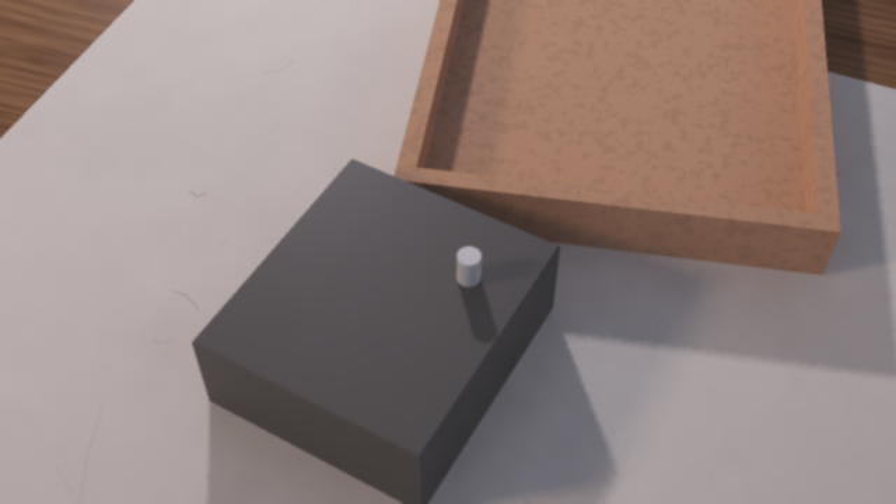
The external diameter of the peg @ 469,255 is 6 millimeters.
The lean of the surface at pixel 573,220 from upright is 0°.
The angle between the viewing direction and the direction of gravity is 40°.
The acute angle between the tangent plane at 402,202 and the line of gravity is 90°.
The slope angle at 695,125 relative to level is 0°.
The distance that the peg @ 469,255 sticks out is 9 millimeters.
